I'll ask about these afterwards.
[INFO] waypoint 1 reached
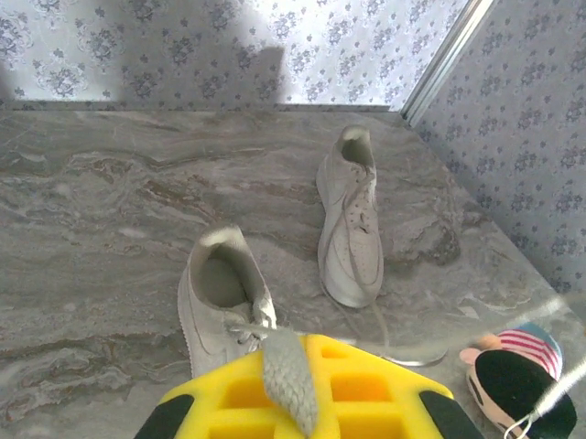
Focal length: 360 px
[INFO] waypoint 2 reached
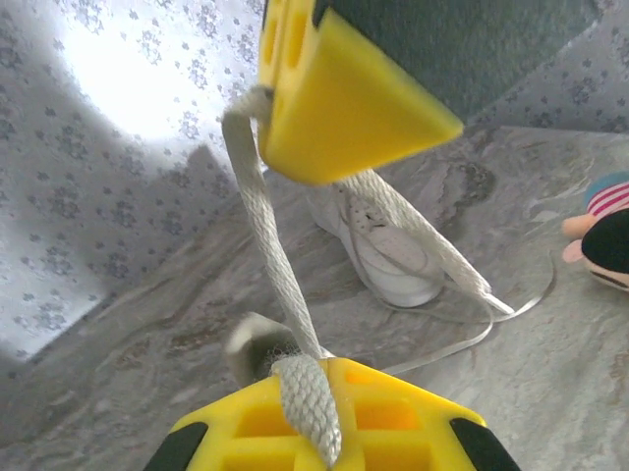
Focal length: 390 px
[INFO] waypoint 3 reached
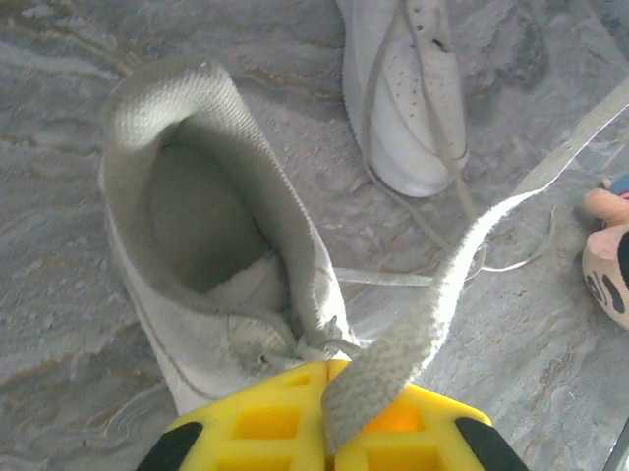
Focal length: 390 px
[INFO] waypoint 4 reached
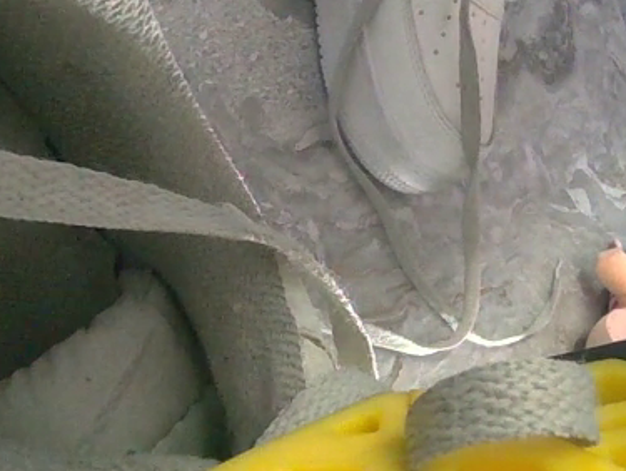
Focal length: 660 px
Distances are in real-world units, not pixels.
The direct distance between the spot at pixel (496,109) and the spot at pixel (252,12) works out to eighteen centimetres.
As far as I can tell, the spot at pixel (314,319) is eleven centimetres from the camera.
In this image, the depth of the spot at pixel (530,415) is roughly six centimetres.
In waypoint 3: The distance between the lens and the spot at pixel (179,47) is twenty-six centimetres.
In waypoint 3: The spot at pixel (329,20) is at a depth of thirty-two centimetres.
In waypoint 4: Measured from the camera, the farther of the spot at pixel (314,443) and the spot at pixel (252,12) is the spot at pixel (252,12).
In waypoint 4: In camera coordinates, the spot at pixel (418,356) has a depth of twenty-nine centimetres.
